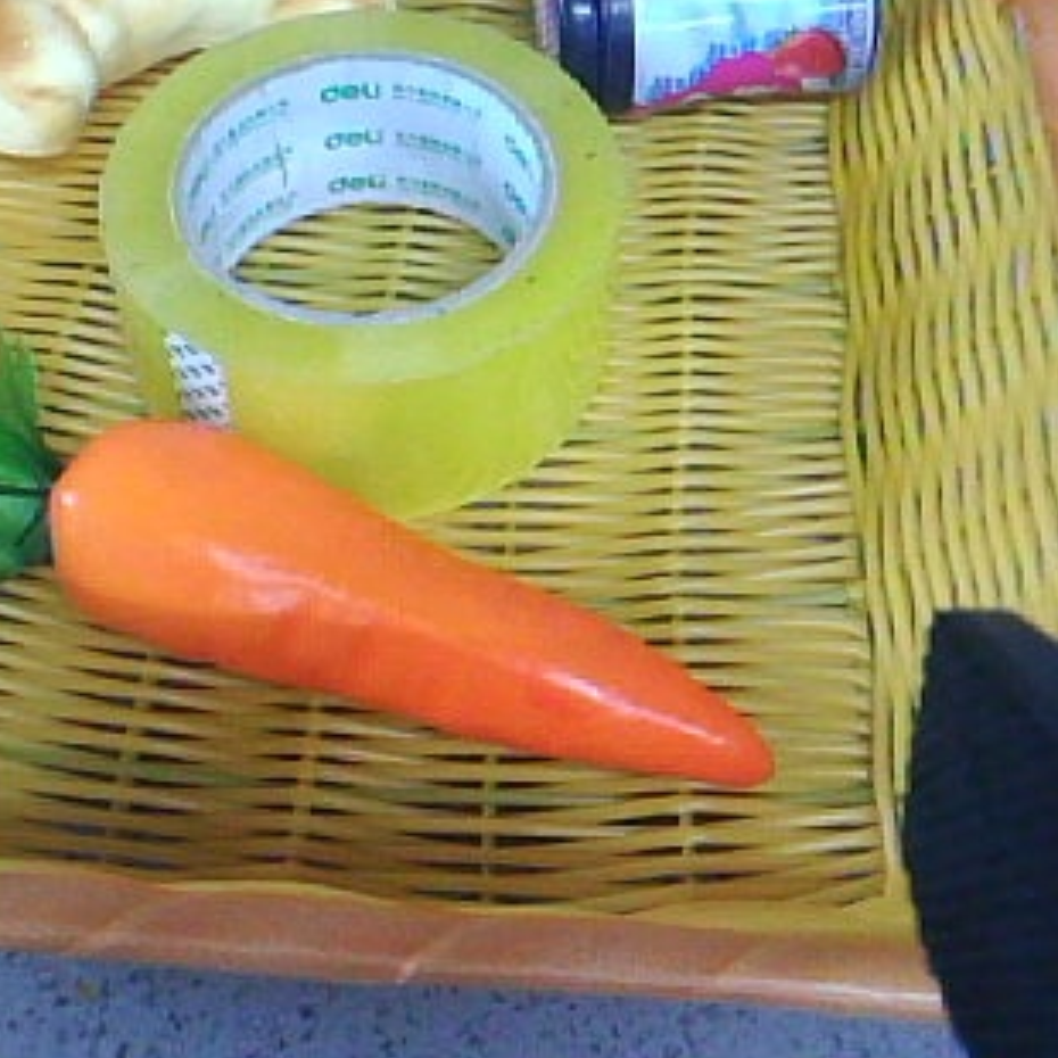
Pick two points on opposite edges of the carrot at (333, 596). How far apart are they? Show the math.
Real span ≈ 14.0 cm
Edge pixels: (59, 482), (768, 777)
Span in pixels = √((768 - 59)² + (777 - 482)²) = 768 px
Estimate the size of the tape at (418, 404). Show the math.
Real span ≈ 11.2 cm
Edge pixels: (121, 134), (605, 341)
Span in pixels = √((605 - 121)² + (341 - 134)²) = 526 px
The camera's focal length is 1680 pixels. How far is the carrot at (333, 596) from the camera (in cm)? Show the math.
Distance from the camera = focal length × real span / span in pixels = 1680 × 14.0 / 768 = 30.6 cm
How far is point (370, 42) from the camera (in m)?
0.379
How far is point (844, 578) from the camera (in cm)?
33.9
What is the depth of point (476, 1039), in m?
0.293
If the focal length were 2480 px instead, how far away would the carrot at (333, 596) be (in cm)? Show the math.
Distance from the camera = focal length × real span / span in pixels = 2480 × 14.0 / 768 = 45.2 cm
